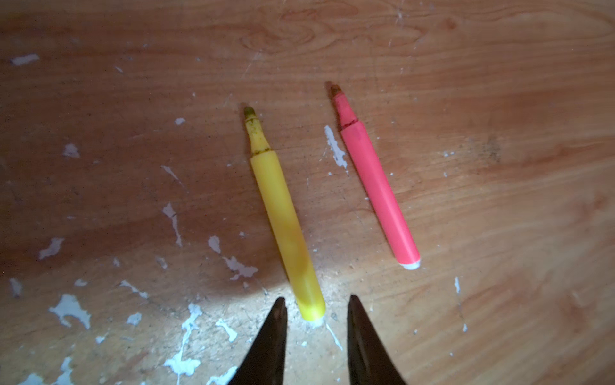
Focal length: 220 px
Turn the picture a quarter turn clockwise: would the yellow pen at (282, 213) be below or above the pink-red pen at (375, 180)? above
Would a robot that believes the yellow pen at (282, 213) is further left than the pink-red pen at (375, 180) in this view be mistaken? no
